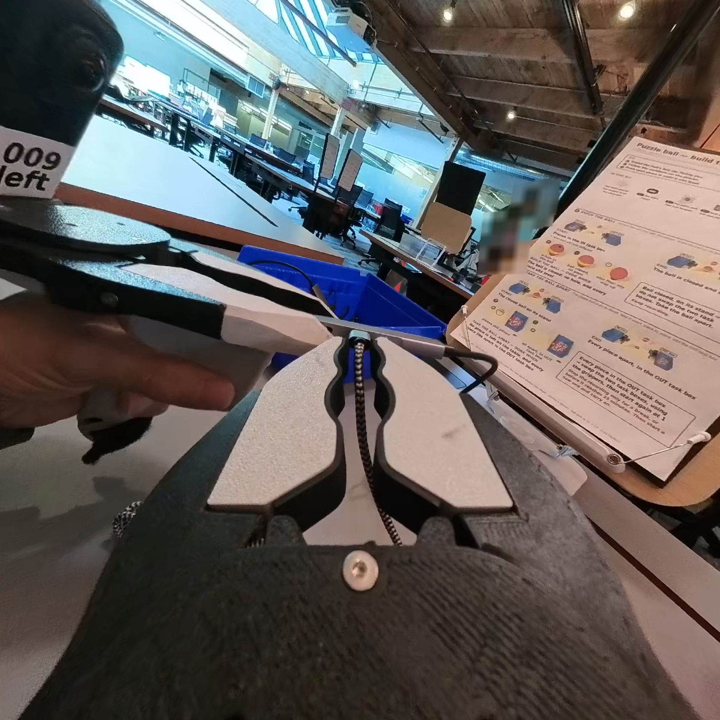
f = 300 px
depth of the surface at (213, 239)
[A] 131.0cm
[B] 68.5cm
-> B
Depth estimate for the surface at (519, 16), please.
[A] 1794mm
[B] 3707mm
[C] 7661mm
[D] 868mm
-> B
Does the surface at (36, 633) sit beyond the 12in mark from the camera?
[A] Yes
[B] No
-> B
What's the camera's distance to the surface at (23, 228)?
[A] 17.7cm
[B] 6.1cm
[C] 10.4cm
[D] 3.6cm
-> C
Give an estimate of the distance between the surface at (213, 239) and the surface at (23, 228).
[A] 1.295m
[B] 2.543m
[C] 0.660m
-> C
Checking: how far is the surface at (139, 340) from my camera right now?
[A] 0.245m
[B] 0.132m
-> B
